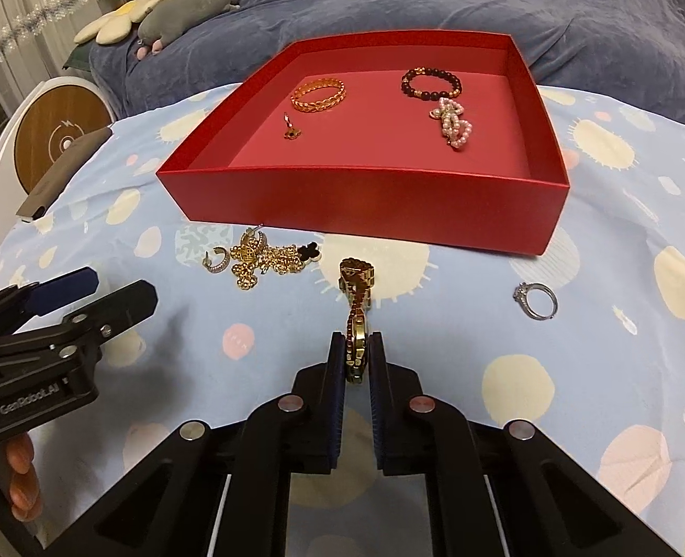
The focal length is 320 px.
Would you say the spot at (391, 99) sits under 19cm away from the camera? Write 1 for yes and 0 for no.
0
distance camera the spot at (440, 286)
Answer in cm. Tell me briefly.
Around 15.5cm.
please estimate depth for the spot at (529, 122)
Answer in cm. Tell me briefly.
The camera is 17.3cm from the spot at (529, 122).
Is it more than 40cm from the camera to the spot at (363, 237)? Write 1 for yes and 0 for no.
0
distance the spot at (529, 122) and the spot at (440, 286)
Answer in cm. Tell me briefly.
roughly 13.5cm
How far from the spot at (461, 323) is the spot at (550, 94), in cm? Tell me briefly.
Around 27.8cm.
